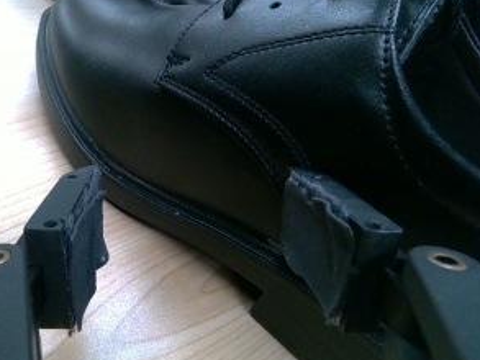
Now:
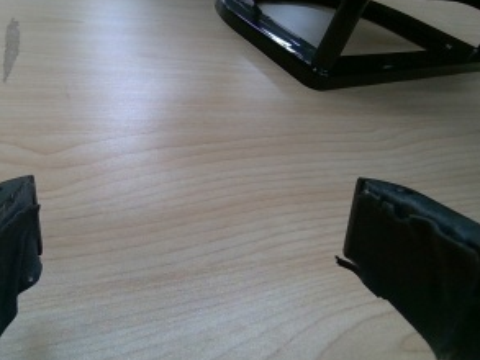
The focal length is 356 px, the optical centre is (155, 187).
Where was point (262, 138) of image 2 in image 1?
hidden
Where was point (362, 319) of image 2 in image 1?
[168, 274]
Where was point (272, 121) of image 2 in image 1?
hidden
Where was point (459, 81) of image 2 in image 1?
hidden
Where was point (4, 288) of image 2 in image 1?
on the gripper
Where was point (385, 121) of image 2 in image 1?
hidden
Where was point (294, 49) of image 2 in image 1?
hidden
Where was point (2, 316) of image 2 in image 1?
on the gripper
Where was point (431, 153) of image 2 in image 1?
hidden
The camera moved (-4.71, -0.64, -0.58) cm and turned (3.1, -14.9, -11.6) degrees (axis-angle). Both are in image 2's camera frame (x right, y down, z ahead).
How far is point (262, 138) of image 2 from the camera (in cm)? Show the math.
Match in image 1: hidden, so can't triangulate
Depth: about 20.9 cm
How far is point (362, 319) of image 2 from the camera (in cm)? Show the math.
Match in image 1: (168, 274)
Lens distortion: small
Corrected for the turn = (168, 274) rotated by (-3.1, 14.9, 11.6) degrees = (243, 309)
Shift in x = 243 - 362 = -119 px
Pixels from centre = 243 - 155 = 88 px
Depth = (focal length * move right - pixels from centre * move ahead) / shift = (356 * (-4.71) - 88 * (-0.58)) / (-119) = (-1676.76 - (-51.04)) / (-119) = -1625.72 / (-119) = 13.7 cm
